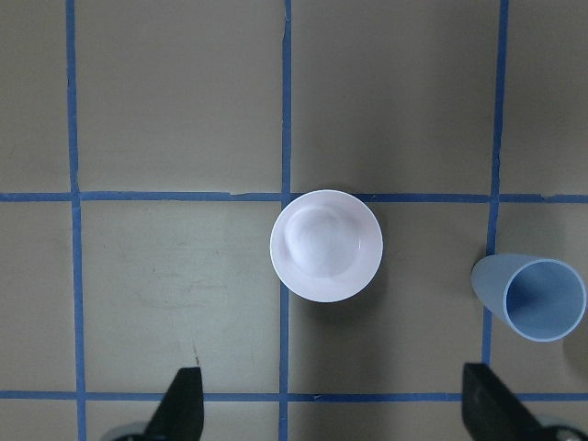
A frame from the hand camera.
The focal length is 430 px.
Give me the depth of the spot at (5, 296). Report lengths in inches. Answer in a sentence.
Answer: Seen from the camera, the spot at (5, 296) lies at a depth of 20in.
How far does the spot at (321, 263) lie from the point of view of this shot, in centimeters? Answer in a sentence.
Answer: From the viewpoint of this photo, the spot at (321, 263) is 49cm away.
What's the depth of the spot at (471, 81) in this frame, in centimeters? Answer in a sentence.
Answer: Looking through the camera, the spot at (471, 81) is about 48cm away.
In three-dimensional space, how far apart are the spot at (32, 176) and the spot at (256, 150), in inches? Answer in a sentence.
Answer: A straight line from the spot at (32, 176) to the spot at (256, 150) would be 10in long.
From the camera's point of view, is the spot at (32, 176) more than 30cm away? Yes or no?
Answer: yes
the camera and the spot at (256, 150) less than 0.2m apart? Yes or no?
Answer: no
